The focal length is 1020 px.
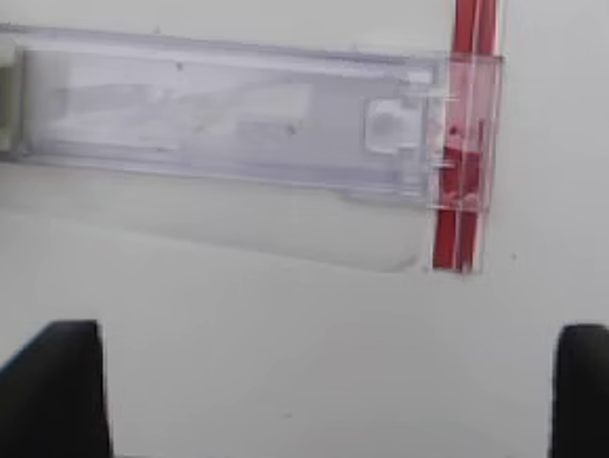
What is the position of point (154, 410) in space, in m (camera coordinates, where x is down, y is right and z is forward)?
(0.046, -0.038, 0.271)

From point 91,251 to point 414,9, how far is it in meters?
0.102

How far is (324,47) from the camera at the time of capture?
0.249 metres

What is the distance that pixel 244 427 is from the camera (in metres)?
0.270

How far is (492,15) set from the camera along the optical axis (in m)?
0.245

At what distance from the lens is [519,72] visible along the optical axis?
0.248 meters

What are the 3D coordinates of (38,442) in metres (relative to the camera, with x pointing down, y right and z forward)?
(0.019, -0.024, 0.098)

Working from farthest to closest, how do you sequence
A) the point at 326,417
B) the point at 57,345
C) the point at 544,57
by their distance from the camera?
the point at 326,417 > the point at 544,57 > the point at 57,345

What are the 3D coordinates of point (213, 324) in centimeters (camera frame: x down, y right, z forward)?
(2.4, -2.3, 26.5)

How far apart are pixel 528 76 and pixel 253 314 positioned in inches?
3.59

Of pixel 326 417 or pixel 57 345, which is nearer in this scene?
pixel 57 345

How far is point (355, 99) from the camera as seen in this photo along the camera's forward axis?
25.1 centimetres

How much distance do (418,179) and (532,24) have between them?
47 mm

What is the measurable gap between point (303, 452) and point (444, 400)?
39 mm

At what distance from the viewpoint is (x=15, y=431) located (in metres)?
0.094

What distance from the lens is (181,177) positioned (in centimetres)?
25.8

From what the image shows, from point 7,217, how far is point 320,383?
90 millimetres

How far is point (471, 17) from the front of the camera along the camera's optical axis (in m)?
0.246

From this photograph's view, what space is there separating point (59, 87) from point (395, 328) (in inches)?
4.08

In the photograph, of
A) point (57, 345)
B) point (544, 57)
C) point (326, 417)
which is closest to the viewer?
point (57, 345)

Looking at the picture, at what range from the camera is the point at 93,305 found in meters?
0.266
